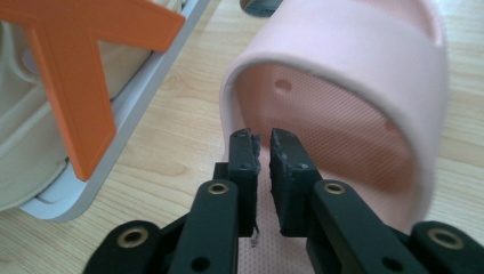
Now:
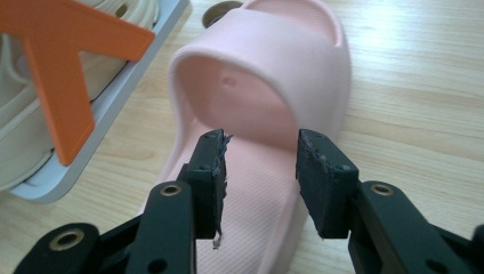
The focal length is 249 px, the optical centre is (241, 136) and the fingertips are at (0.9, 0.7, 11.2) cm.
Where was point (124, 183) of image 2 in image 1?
[153, 204]
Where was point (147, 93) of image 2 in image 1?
[176, 91]
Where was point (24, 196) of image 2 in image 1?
[37, 215]
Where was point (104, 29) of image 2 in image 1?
[126, 12]
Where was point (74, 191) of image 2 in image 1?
[94, 209]
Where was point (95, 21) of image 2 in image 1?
[116, 2]
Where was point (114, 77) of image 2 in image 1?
[137, 70]
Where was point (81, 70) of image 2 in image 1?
[100, 64]
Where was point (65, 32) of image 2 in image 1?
[80, 17]
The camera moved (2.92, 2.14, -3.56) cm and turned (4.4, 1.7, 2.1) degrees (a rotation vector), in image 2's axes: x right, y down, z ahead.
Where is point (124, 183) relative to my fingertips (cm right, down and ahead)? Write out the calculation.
In image 1: (153, 204)
Lens distortion: small
Corrected for the turn = (153, 204) rotated by (-4.4, -1.7, -2.1) degrees = (145, 229)
Parallax in y = 229 - 183 = 46 px
Pixels from centre = 229 - 136 = 93 px
Depth = (focal length * move down - pixels from centre * move ahead) / parallax = (249 * 2.14 - 93 * (-3.56)) / 46 = (532.86 - (-331.08)) / 46 = 863.94 / 46 = 18.8 cm
Right of the camera = (x - centre x) * depth / focal length = (124 - 241) * 18.8 / 249 = -8.8 cm
Down from the camera = (y - centre y) * depth / focal length = (183 - 136) * 18.8 / 249 = 3.5 cm
From the fingertips = (right, down, depth) - fingertips = (-8.8, 3.5, 18.8) - (0.9, 0.7, 11.2) = (-9.7, 2.8, 7.6) cm
Between the fingers? no
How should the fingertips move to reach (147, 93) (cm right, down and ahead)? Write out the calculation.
In image 1: (176, 91)
Lens distortion: small
Corrected for the turn = (176, 91) rotated by (-4.4, -1.7, -2.1) degrees = (168, 113)
Parallax in x = 168 - 147 = 21 px
Pixels from centre = 168 - 241 = -73 px
Depth = (focal length * move right - pixels from centre * move ahead) / parallax = (249 * 2.92 - (-73) * (-3.56)) / 21 = (727.08 - 259.88) / 21 = 467.2 / 21 = 22.2 cm
Right of the camera = (x - centre x) * depth / focal length = (147 - 241) * 22.2 / 249 = -8.4 cm
Down from the camera = (y - centre y) * depth / focal length = (93 - 136) * 22.2 / 249 = -3.8 cm
From the fingertips = (right, down, depth) - fingertips = (-8.4, -3.8, 22.2) - (0.9, 0.7, 11.2) = (-9.3, -4.5, 11.0) cm
Between the fingers? no
